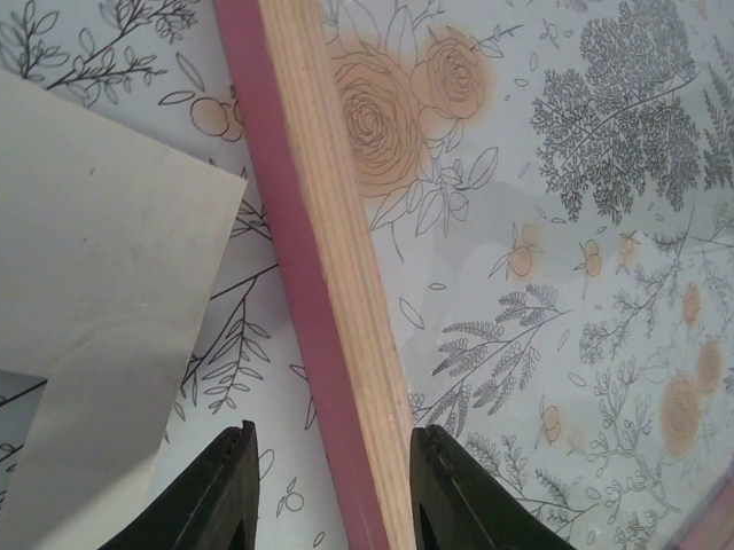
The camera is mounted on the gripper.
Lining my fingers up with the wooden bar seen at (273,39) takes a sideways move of 13 mm to the left.
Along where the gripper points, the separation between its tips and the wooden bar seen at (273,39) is 44 mm.
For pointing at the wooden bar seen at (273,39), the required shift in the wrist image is up.
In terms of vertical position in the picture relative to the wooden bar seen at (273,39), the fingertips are further down.
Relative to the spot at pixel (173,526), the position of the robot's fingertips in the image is higher.
